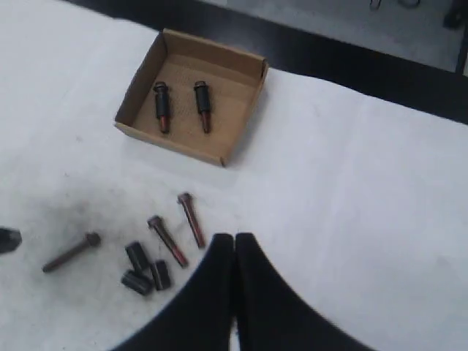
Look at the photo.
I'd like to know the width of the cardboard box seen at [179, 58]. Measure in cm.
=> 16.5
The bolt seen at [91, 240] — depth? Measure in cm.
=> 44.4
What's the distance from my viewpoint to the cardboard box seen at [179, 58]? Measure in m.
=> 0.530
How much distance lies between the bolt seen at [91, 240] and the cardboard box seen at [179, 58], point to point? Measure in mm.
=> 279
